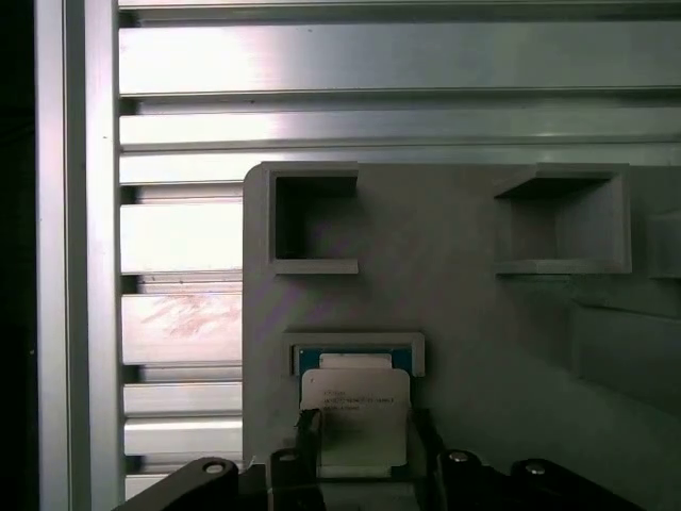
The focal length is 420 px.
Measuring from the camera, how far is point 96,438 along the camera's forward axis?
18.4cm

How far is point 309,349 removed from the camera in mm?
168

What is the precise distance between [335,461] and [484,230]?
11.3 centimetres

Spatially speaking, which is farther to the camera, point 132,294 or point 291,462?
point 132,294

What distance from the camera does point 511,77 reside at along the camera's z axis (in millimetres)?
189

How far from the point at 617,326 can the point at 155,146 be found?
7.99 inches

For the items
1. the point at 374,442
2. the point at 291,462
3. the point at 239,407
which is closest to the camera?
the point at 291,462

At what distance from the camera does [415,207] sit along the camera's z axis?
0.181 metres

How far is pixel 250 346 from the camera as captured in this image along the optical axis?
0.179 m

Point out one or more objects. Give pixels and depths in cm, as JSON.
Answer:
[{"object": "cpu", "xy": [353, 410], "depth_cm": 16.3}, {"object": "grey holder block", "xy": [479, 350], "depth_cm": 18.0}, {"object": "slatted metal table", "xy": [181, 233], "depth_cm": 18.6}]

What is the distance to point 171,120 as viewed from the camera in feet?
0.616

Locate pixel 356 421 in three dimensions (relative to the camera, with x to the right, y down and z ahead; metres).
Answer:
(0.007, 0.062, 0.163)

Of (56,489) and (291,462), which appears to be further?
(56,489)

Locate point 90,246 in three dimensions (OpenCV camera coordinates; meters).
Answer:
(-0.110, -0.007, 0.186)

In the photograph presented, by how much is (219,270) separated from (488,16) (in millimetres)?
167

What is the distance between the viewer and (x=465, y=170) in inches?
7.15

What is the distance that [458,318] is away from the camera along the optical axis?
0.592 ft

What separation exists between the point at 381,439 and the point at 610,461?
0.104 m
